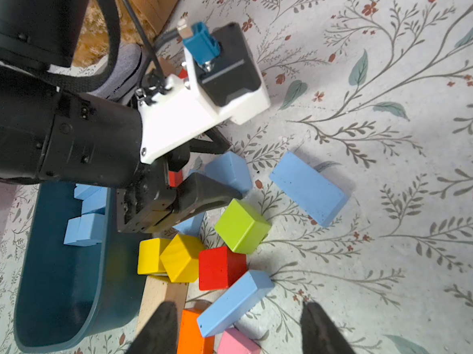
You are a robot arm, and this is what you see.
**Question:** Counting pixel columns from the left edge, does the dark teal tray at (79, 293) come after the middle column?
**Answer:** no

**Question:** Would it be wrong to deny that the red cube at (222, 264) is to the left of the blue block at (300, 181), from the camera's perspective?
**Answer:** yes

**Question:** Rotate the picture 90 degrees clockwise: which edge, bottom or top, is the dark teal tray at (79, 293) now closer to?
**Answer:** top

